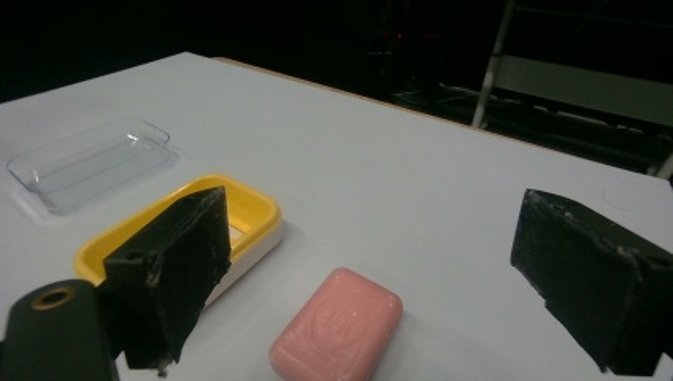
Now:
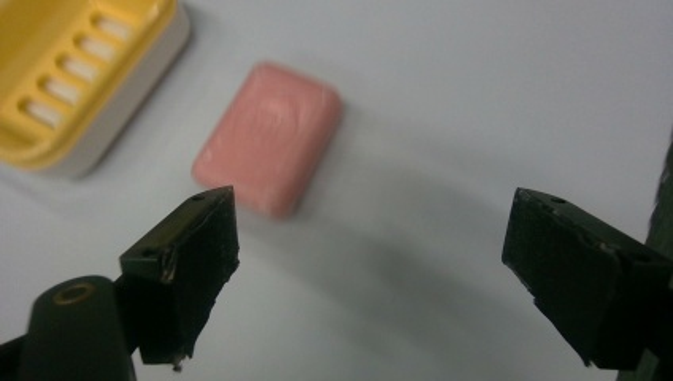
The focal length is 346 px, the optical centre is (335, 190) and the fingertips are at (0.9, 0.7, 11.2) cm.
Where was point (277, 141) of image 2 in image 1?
[351, 333]
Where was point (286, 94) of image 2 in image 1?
[360, 294]
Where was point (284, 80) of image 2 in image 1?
[360, 282]
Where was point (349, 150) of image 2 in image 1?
[405, 355]
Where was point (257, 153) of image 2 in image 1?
[333, 342]
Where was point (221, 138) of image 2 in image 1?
[302, 326]
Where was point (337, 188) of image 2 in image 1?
out of view
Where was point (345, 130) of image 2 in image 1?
[402, 336]
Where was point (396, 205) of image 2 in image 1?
out of view
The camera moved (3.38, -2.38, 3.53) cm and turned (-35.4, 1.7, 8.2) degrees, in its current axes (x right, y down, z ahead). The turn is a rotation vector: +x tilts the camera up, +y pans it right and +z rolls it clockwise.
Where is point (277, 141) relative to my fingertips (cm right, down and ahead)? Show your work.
In image 1: (351, 333)
Lens distortion: small
Corrected for the turn = (351, 333) rotated by (35.4, -1.7, -8.2) degrees = (344, 108)
Disparity in x = 344 - 277 = 67 px
Pixels from centre = 344 - 335 = 9 px
Depth = (focal length × move right - pixels from centre × move ahead) / disparity = (346 × 3.38 - 9 × 3.53) / 67 = (1169.48 - 31.77) / 67 = 1137.71 / 67 = 17.0 cm
Right of the camera = (x - centre x) × depth / focal length = (277 - 335) × 17.0 / 346 = -2.8 cm
Down from the camera = (y - centre y) × depth / focal length = (141 - 190) × 17.0 / 346 = -2.4 cm
Offset = (right, down, depth) - fingertips = (-2.8, -2.4, 17.0) - (0.9, 0.7, 11.2) = (-3.7, -3.1, 5.8) cm
Between the fingers? no
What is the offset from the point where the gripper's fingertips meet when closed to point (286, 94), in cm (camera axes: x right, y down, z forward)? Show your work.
In image 1: (360, 294)
Lens distortion: small
Corrected for the turn = (360, 294) rotated by (35.4, -1.7, -8.2) degrees = (349, 70)
Disparity in x = 349 - 286 = 63 px
Pixels from centre = 349 - 335 = 14 px
Depth = (focal length × move right - pixels from centre × move ahead) / disparity = (346 × 3.38 - 14 × 3.53) / 63 = (1169.48 - 49.42) / 63 = 1120.06 / 63 = 17.8 cm
Right of the camera = (x - centre x) × depth / focal length = (286 - 335) × 17.8 / 346 = -2.5 cm
Down from the camera = (y - centre y) × depth / focal length = (94 - 190) × 17.8 / 346 = -4.9 cm
Offset = (right, down, depth) - fingertips = (-2.5, -4.9, 17.8) - (0.9, 0.7, 11.2) = (-3.4, -5.6, 6.6) cm
Between the fingers? no
